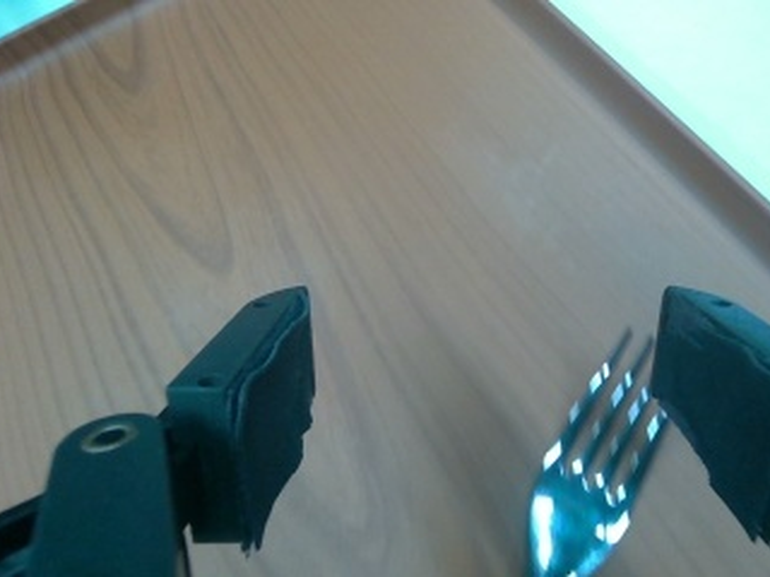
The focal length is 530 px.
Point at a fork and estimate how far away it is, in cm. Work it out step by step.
Pixel: (595, 470)
Edges: (554, 444), (644, 476)
Apparent span = √((644 − 554)² + (476 − 444)²) = 96 px
True span ≈ 2.5 cm
Depth = focal length × true span / apparent span = 530 × 2.5 / 96 = 13.8 cm
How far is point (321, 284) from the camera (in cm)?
17.3
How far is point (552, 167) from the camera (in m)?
0.179
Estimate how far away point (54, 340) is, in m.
0.176
